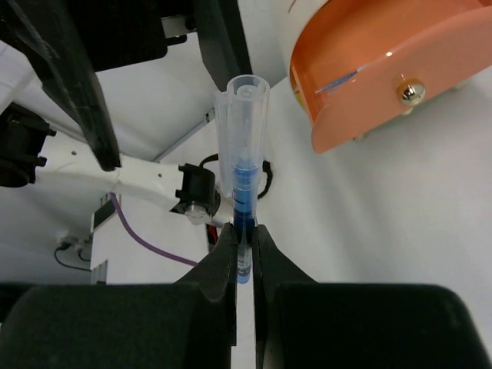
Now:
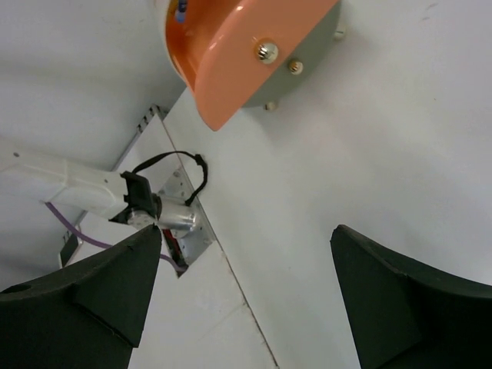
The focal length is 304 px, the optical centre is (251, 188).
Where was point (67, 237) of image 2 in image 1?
[104, 200]
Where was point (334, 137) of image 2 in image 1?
[423, 188]
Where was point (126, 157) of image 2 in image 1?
[185, 142]
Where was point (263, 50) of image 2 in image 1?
[410, 91]
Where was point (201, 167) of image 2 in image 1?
[266, 174]
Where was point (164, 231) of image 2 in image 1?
[209, 226]
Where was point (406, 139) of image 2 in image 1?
out of view
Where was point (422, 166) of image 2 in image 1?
out of view
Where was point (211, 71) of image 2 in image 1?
[347, 97]
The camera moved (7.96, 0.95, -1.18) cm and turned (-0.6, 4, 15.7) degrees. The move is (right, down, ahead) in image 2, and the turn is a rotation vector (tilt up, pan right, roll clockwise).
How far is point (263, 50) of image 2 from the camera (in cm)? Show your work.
Same point in image 1: (410, 91)
Lens distortion: small
With the camera's turn undone = (410, 91) rotated by (0.6, -4, -15.7) degrees = (353, 55)
Parallax in x = 353 - 263 = 90 px
Pixels from centre = 353 - 251 = 102 px
Depth = (focal length * move right - pixels from centre * move ahead) / parallax = (304 * 7.96 - 102 * (-1.18)) / 90 = (2419.84 - (-120.36)) / 90 = 2540.2 / 90 = 28.2 cm
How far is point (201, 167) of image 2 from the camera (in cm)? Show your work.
Same point in image 1: (266, 174)
Lens distortion: small
With the camera's turn undone = (266, 174) rotated by (0.6, -4, -15.7) degrees = (240, 170)
Parallax in x = 240 - 201 = 39 px
Pixels from centre = 240 - 251 = -11 px
Depth = (focal length * move right - pixels from centre * move ahead) / parallax = (304 * 7.96 - (-11) * (-1.18)) / 39 = (2419.84 - 12.98) / 39 = 2406.86 / 39 = 61.7 cm
